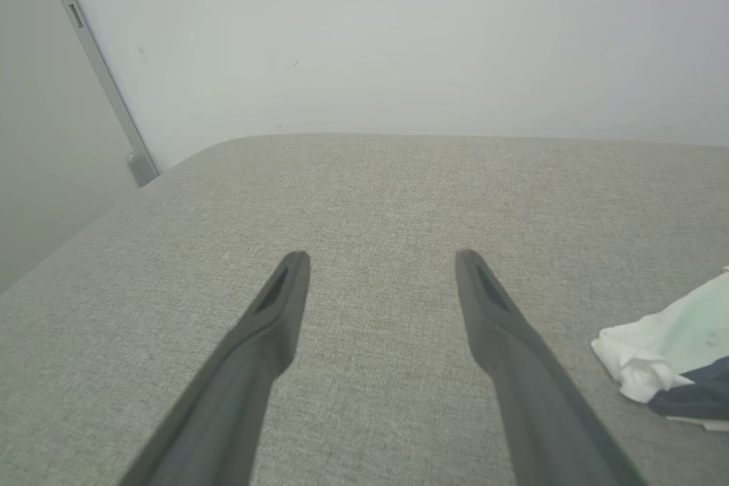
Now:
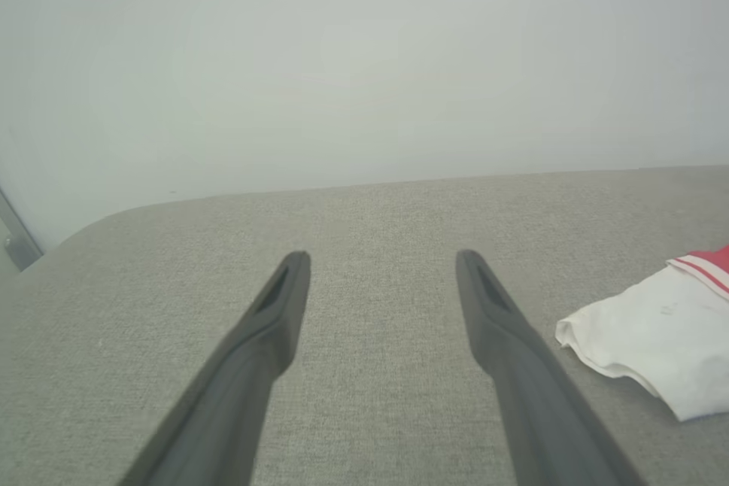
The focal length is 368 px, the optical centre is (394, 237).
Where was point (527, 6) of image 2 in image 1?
out of view
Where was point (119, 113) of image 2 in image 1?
[239, 42]
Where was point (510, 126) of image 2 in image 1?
[651, 89]
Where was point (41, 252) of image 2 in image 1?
[158, 172]
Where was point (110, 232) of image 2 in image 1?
[229, 155]
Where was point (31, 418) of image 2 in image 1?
[164, 316]
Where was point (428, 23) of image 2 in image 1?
out of view
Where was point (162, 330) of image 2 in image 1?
[285, 253]
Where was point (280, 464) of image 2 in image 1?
[409, 407]
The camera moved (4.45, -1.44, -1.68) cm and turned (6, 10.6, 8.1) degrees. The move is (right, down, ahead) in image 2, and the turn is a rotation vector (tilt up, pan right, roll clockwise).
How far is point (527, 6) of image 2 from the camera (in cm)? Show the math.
In image 1: out of view, so can't triangulate
Depth ~ 51.8 cm
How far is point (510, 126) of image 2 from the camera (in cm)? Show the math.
In image 1: (651, 89)
Lens distortion: too large to triangulate
Depth ~ 61.0 cm
